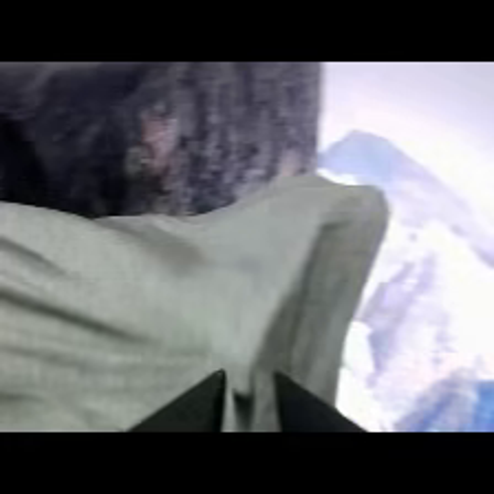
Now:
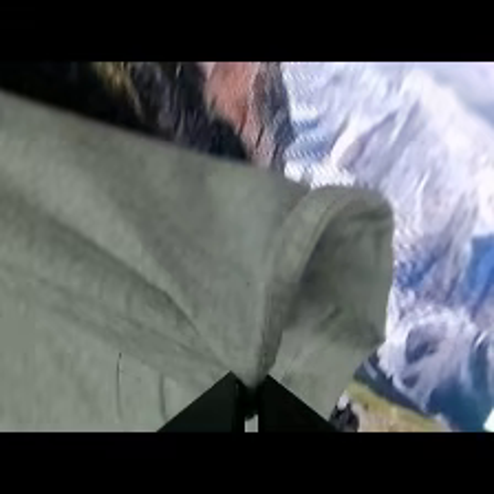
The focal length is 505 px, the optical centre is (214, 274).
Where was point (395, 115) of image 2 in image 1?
[406, 260]
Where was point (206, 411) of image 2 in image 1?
on the gripper
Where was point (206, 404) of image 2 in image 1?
on the gripper
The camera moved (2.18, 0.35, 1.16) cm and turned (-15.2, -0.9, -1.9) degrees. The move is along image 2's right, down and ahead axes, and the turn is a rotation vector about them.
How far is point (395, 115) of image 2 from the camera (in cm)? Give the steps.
In image 1: (406, 260)
Lens distortion: small
Corrected for the turn = (406, 260) rotated by (15.2, 0.9, 1.9) degrees = (426, 128)
Shift in x = 426 - 395 = 31 px
Pixels from centre = 426 - 214 = 212 px
Depth = (focal length × move right - pixels from centre × move ahead) / shift = (505 × 2.18 - 212 × 1.16) / 31 = (1100.9 - 245.92) / 31 = 854.98 / 31 = 27.6 cm
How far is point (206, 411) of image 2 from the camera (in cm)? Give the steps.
In image 1: it moves with the camera, so can't triangulate
Depth by eye ≈ 14.8 cm
